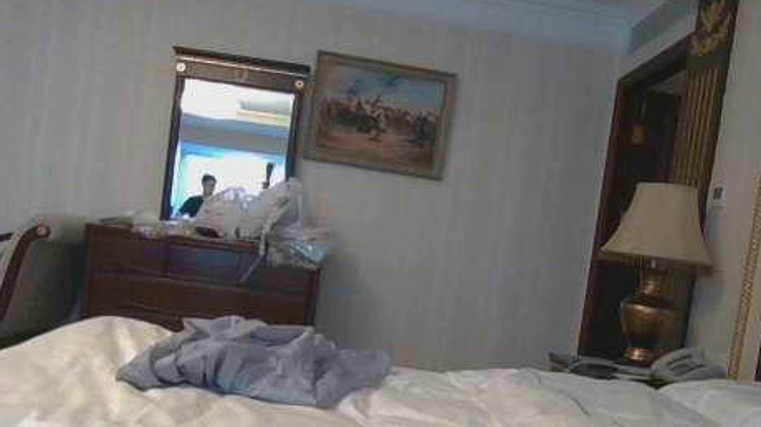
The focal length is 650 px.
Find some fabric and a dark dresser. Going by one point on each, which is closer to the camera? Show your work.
Fabric: at (288, 364), depth ≈ 131.6 cm
Dark dresser: at (167, 278), depth ≈ 322.3 cm
Depths: 131.6 < 322.3
Answer: fabric
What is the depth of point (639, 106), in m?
3.718
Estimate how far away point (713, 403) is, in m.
1.683
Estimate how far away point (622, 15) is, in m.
3.774
